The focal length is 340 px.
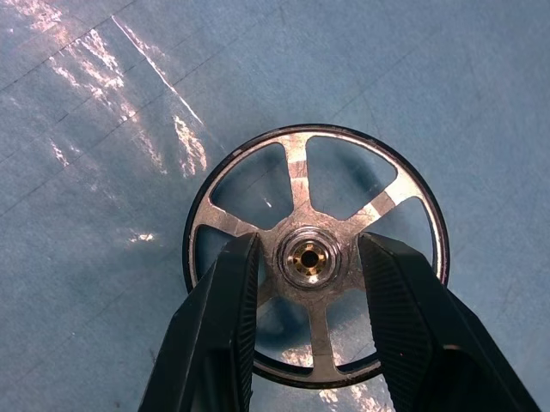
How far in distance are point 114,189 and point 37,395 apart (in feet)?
0.231

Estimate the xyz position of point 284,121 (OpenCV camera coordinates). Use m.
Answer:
(0.005, -0.033, 0.131)

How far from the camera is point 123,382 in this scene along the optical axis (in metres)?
0.113

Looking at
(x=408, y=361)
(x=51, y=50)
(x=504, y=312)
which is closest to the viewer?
(x=408, y=361)

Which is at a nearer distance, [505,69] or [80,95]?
[80,95]

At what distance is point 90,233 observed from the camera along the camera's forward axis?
113 millimetres

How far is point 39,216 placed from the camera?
11.1 centimetres

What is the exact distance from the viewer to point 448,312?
0.064 metres

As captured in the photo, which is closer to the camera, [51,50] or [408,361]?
[408,361]

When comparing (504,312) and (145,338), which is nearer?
(145,338)

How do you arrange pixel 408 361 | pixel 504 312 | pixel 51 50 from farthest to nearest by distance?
pixel 504 312
pixel 51 50
pixel 408 361

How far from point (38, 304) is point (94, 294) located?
0.018 m

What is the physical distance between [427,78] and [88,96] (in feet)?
0.454

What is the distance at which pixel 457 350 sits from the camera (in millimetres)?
59

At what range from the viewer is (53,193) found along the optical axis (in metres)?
0.112

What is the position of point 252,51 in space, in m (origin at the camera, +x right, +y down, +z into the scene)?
(-0.007, -0.061, 0.132)

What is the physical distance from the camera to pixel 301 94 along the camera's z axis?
13.6cm

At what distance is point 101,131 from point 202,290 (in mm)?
76

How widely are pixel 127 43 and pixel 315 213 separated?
0.295 feet

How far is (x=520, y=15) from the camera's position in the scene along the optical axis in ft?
0.527

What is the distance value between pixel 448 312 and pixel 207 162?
88 millimetres

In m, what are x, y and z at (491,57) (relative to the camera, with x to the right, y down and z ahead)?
(0.103, -0.070, 0.157)

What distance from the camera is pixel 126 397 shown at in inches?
4.46
